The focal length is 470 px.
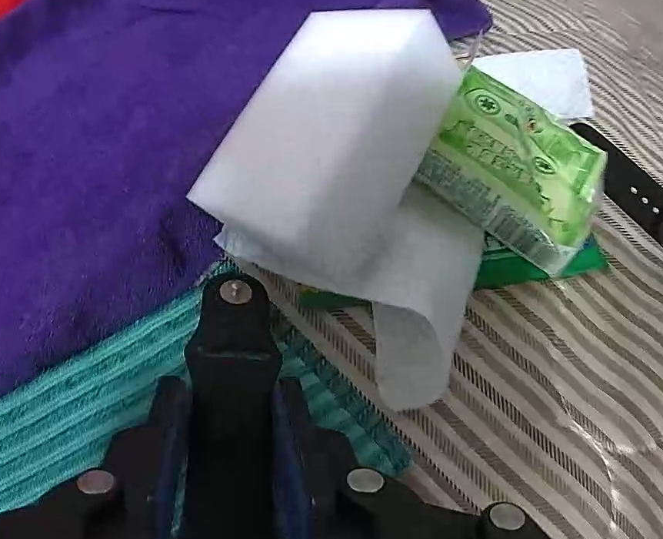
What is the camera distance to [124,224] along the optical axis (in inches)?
6.83

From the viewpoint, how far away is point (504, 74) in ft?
0.598

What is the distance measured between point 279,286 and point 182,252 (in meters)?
0.037

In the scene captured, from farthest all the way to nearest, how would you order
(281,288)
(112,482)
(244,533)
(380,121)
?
(281,288) → (380,121) → (244,533) → (112,482)

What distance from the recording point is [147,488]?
0.231ft

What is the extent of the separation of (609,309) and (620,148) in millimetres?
89

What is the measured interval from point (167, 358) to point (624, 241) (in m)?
0.183

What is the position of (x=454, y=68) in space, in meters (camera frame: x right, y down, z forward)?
(0.041, -0.061, 0.134)

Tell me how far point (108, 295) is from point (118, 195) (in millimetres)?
64

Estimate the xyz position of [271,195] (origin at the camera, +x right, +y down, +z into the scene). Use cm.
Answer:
(-1.6, -1.9, 12.2)

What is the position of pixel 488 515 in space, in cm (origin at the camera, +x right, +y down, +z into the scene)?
(2.9, 4.2, 7.1)

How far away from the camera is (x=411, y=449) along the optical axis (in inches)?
5.55

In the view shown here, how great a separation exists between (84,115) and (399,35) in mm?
166

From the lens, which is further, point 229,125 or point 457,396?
point 229,125

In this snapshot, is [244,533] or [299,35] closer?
[244,533]

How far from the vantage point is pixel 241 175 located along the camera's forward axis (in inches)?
5.06

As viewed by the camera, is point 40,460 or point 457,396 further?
point 457,396

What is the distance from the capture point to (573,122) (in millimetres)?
186

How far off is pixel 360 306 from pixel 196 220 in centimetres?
6.3

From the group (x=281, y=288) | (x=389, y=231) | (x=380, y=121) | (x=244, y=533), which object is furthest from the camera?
(x=281, y=288)

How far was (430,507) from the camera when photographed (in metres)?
0.075

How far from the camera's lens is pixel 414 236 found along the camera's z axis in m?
0.145

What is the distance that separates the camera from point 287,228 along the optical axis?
11.8cm
